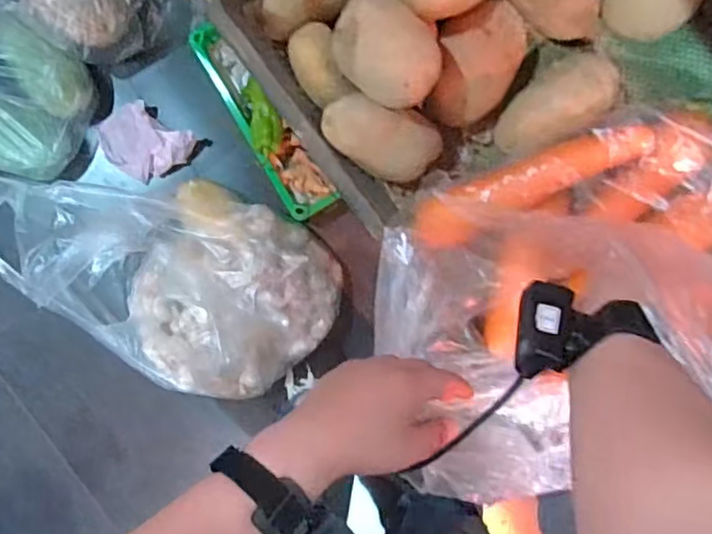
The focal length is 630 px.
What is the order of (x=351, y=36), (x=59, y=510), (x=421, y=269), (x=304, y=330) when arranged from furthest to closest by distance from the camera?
(x=59, y=510), (x=304, y=330), (x=421, y=269), (x=351, y=36)

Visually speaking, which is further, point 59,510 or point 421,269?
point 59,510

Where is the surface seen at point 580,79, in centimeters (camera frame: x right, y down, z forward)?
(19.1, -16.5, 61.0)

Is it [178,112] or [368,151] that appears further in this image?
[178,112]

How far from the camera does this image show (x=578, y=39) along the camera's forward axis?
2.113ft

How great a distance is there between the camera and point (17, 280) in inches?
41.89

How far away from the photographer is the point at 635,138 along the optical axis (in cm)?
58.0

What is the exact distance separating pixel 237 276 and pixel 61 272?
32.7 cm

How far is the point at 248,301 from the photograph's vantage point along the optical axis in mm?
1119

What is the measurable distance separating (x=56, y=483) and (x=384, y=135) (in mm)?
1237

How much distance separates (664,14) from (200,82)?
871 mm

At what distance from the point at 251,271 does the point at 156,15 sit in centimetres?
52.4

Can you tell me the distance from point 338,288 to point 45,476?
0.823 metres

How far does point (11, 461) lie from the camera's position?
1.350 metres

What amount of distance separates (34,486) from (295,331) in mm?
760

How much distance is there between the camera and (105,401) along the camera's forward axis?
1377 millimetres

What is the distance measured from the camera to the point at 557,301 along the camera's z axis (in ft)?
1.608

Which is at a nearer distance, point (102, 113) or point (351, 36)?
point (351, 36)

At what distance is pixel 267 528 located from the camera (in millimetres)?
389

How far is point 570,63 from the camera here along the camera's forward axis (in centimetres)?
61.4

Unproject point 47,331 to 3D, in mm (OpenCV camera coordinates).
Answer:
(-705, 149, 1347)

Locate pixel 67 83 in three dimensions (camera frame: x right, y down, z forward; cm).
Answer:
(-54.3, -34.5, 112.3)

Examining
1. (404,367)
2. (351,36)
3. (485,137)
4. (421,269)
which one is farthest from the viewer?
(485,137)
